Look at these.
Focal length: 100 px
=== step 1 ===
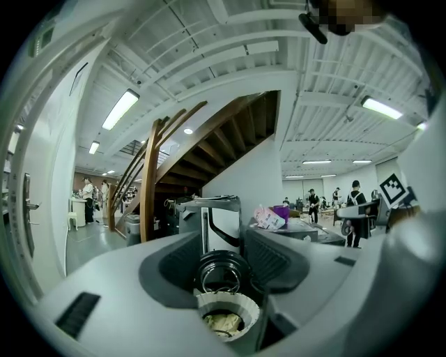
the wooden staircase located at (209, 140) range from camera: 1.47m.
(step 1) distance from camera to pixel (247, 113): 1.28m.
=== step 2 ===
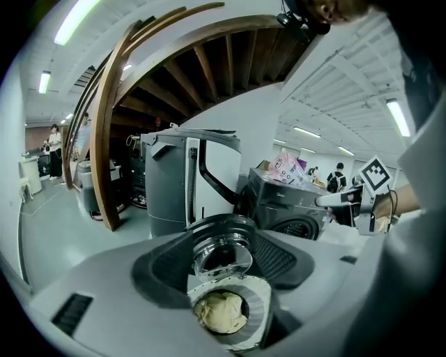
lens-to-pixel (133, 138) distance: 1.04m.
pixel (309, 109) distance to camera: 1.91m.
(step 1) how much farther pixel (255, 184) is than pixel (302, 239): 1.54m.
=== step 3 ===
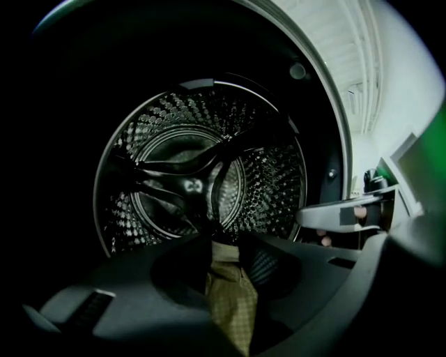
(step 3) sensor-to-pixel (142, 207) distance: 0.33m.
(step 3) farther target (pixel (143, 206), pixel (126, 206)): Pixel (143, 206).
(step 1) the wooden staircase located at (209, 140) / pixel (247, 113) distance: 0.66m.
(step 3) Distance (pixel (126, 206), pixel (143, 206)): 0.06m.
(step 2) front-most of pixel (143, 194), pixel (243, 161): Pixel (143, 194).
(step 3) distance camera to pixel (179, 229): 0.39m.
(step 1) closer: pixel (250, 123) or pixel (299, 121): Pixel (250, 123).
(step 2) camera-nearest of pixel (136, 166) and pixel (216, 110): Pixel (136, 166).
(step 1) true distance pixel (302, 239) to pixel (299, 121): 2.19m.
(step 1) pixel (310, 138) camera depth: 2.19m.
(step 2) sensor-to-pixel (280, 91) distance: 1.44m.
